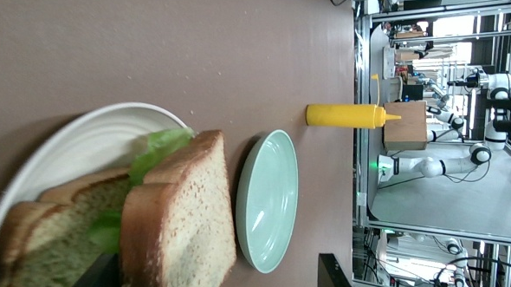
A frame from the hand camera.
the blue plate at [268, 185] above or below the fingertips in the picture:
above
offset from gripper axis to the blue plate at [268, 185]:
right: 2 in, then down: 2 in
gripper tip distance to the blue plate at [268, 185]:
14 in
